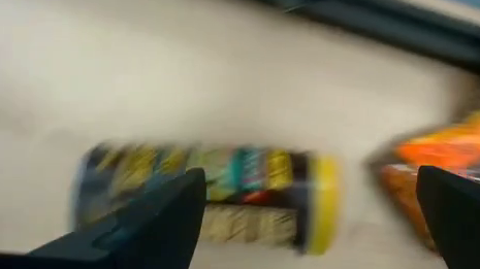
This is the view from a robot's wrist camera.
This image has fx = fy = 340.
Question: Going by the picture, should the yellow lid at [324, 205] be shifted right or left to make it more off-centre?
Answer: Right.

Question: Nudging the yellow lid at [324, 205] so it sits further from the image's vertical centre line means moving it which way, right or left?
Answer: Right.

